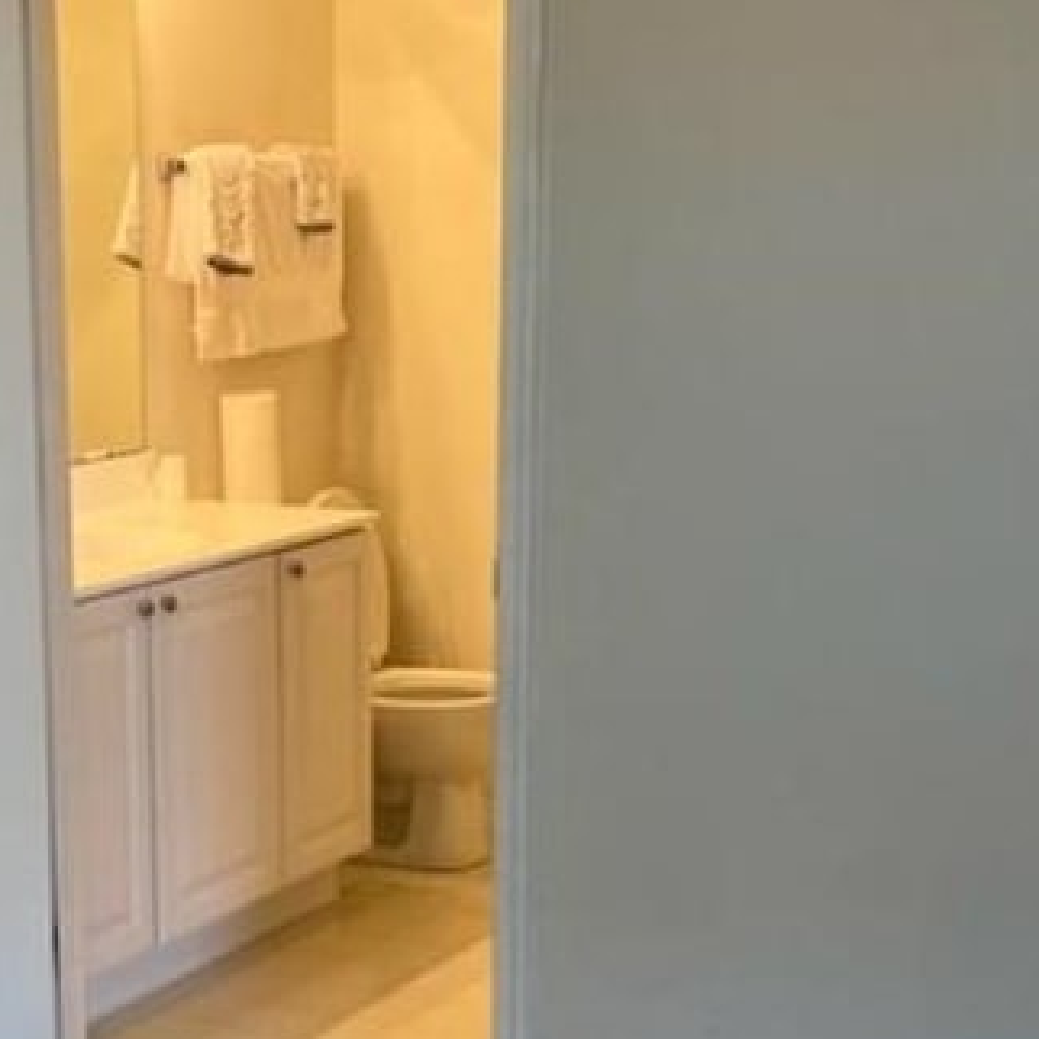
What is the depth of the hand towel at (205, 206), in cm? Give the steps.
Edge pixels: (211, 144), (211, 279)
Actual size ≈ 28.0 cm
Size in the image = 279 − 144 = 135 px
Focal length ≈ 2470 px
Distance = focal length × actual size / size in the image = 2470 × 28.0 / 135 = 512.3 cm
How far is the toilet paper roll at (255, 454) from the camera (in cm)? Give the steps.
Edge pixels: (249, 391), (253, 504)
Actual size ≈ 24.7 cm
Size in the image = √((253 − 249)² + (504 − 391)²) = 113 px
Distance = focal length × actual size / size in the image = 2470 × 24.7 / 113 = 539.9 cm
